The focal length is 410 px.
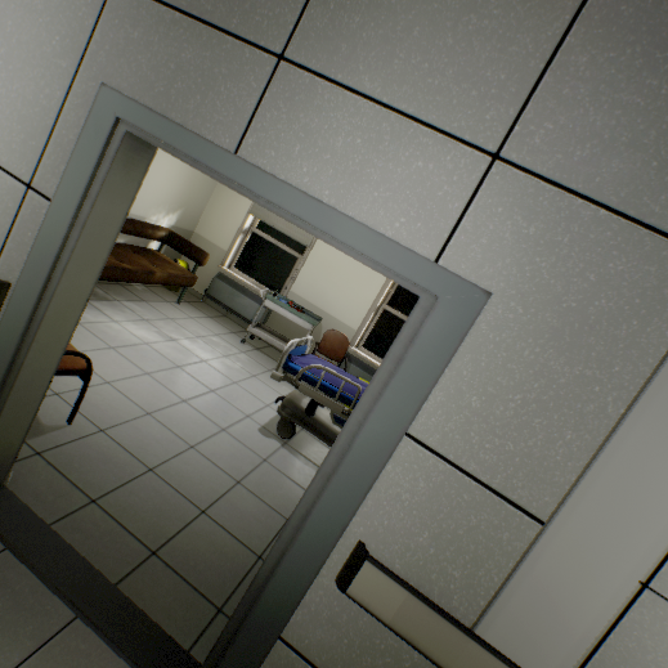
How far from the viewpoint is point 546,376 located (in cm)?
139

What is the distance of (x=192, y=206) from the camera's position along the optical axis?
6.96 meters

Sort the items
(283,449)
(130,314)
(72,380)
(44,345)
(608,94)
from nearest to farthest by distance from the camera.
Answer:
(608,94), (44,345), (72,380), (283,449), (130,314)

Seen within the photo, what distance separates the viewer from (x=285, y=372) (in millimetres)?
4345

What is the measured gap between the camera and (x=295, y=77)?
1.55 metres

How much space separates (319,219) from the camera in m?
1.53

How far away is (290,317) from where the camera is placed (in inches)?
247

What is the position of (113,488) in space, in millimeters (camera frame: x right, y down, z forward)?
(-1431, 997, 2752)

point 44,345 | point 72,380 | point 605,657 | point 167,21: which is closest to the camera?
point 605,657

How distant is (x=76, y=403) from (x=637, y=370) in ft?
10.9

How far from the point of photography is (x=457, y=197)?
4.67 ft

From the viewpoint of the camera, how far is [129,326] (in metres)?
4.98

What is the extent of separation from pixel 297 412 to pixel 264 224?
4.04 meters

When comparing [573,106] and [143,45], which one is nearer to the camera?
[573,106]

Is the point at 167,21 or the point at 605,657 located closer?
the point at 605,657

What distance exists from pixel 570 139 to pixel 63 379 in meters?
3.85

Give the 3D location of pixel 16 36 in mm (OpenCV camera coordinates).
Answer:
(-1523, -1429, 1913)

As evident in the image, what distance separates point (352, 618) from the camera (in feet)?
5.38

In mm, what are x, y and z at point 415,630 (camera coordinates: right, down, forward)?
(290, 1049, 1523)

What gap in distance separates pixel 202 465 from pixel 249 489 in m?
0.43

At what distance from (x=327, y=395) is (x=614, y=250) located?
10.5 ft

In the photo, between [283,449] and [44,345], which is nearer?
[44,345]

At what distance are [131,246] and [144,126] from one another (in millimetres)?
4916
